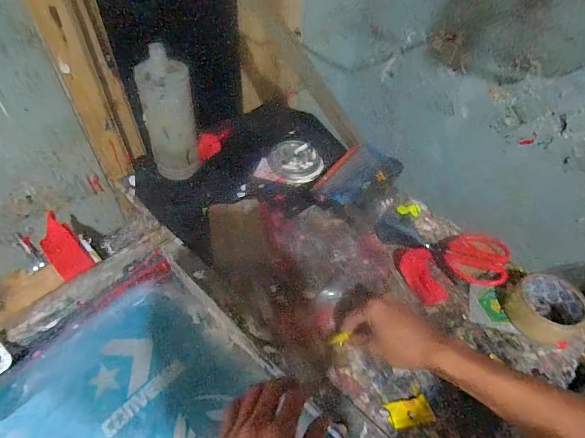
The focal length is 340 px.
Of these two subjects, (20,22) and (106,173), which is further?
(106,173)

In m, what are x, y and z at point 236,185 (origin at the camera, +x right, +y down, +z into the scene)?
(-0.108, -0.065, 0.666)

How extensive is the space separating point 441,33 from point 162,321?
0.809 m

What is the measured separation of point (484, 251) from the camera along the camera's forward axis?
0.540m

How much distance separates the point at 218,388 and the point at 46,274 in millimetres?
289

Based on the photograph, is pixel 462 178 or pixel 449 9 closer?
pixel 449 9

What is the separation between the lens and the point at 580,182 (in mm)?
721

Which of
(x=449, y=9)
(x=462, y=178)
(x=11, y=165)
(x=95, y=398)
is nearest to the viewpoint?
(x=95, y=398)

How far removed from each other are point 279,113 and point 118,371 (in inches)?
23.59

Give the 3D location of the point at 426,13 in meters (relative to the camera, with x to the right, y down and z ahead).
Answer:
(0.297, -0.454, 0.761)

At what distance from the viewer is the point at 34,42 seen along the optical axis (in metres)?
0.454

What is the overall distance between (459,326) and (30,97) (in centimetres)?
69.5

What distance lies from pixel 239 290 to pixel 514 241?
0.756 m

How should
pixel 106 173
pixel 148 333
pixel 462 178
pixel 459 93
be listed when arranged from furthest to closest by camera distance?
pixel 462 178 → pixel 459 93 → pixel 106 173 → pixel 148 333

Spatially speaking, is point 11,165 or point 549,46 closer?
point 11,165

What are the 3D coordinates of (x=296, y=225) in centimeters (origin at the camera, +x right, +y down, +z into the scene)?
(0.7, 1.1, 60.8)

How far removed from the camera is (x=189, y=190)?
658mm

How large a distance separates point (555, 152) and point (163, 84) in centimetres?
77.8

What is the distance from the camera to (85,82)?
52.4 centimetres

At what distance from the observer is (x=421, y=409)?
1.382 feet

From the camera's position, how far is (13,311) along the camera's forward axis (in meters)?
0.437

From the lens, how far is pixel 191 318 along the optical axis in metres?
0.487

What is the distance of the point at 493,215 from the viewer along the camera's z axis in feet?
2.925
